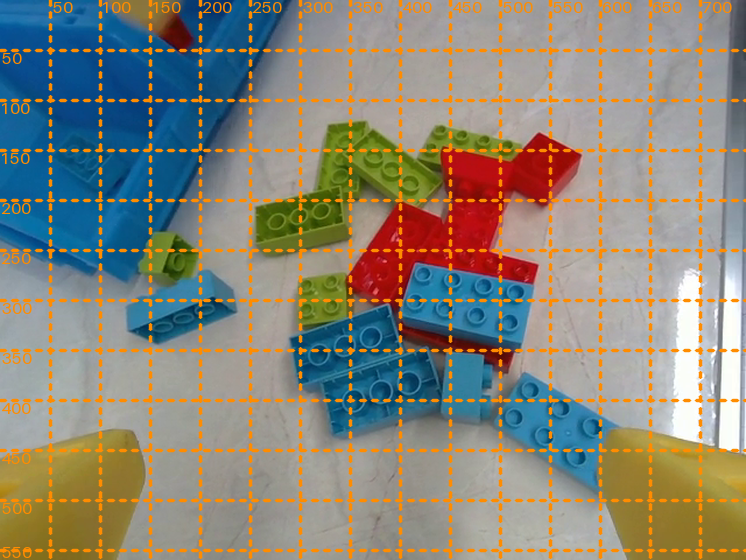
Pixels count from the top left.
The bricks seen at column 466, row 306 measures 3 centimeters across.
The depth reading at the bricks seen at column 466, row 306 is 23 centimeters.
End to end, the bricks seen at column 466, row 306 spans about 6 centimeters.
